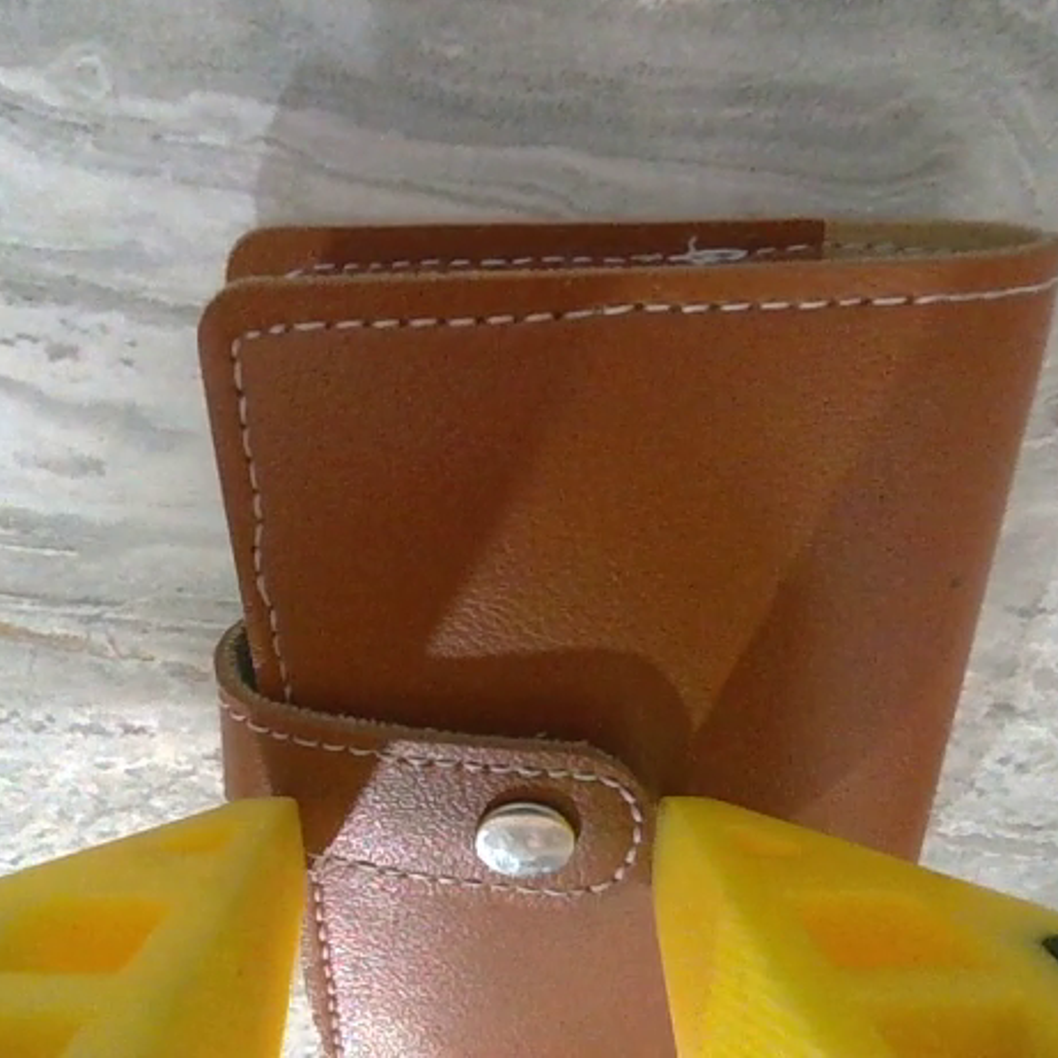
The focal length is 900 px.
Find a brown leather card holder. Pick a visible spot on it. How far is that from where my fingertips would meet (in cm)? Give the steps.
Where the fingertips would meet: at (478, 847), depth ~ 9.3 cm
Brown leather card holder: at (616, 512), depth ~ 7.7 cm
Ahead = object depth - fingertip depth = 7.7 - 9.3 = -1.6 cm
Right of the fingertips ~ 1.1 cm
Down from the fingertips ~ -3.5 cm
Distance = sqrt(ahead**2 + right**2 + down**2) = sqrt((-1.6)**2 + 1.1**2 + (-3.5)**2) = 4.0 cm
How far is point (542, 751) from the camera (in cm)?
8.3
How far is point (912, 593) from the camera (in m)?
0.081
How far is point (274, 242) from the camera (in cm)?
8.5
